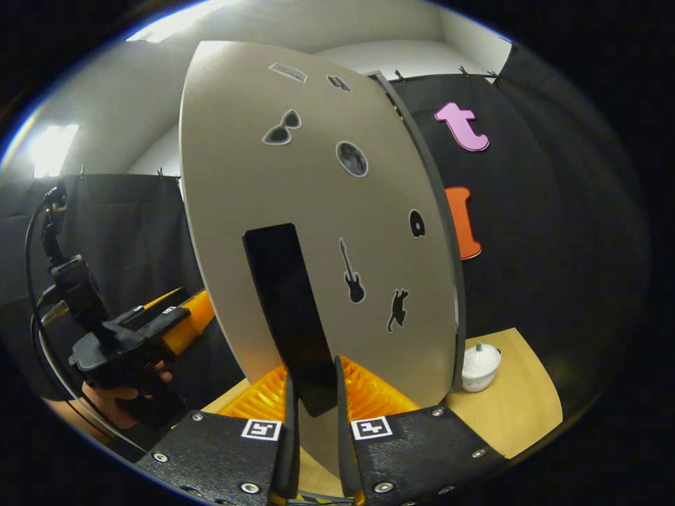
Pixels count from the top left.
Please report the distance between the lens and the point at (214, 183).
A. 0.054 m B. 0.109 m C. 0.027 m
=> B.
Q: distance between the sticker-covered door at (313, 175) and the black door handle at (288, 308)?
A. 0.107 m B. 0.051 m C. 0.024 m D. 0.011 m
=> A.
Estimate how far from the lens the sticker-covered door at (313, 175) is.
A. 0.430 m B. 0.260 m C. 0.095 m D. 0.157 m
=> D.
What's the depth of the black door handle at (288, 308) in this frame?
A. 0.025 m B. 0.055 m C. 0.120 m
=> C.
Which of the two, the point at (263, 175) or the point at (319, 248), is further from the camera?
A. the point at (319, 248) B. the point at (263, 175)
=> A.
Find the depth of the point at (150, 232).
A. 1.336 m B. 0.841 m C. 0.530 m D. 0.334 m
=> B.
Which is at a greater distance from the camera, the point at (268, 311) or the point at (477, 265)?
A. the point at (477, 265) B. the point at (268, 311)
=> A.
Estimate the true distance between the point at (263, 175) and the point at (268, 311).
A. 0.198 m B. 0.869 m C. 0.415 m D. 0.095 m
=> D.
